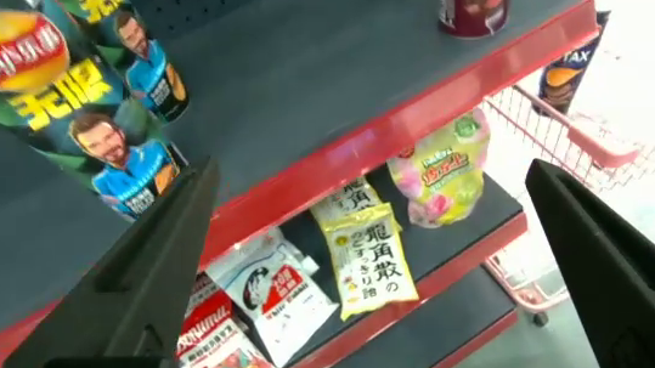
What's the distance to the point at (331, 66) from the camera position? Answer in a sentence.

It's about 39.3 cm away.

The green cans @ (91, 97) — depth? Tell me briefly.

Close to 24.0 cm.

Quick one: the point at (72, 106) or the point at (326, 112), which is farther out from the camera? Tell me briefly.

the point at (326, 112)

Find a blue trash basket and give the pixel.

I can't answer that: there isn't a blue trash basket in the photo.

